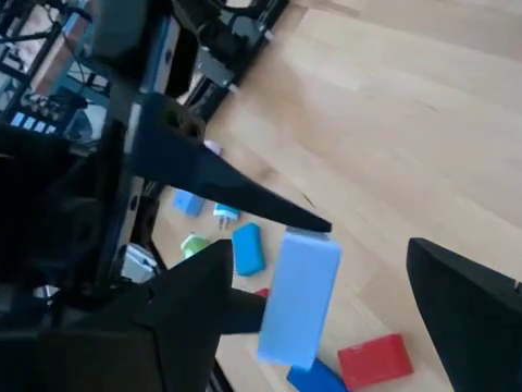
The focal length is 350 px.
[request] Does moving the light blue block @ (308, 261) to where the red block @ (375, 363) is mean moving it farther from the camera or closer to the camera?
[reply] farther
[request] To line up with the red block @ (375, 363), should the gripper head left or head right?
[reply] right
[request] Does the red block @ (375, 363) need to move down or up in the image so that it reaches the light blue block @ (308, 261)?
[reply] up
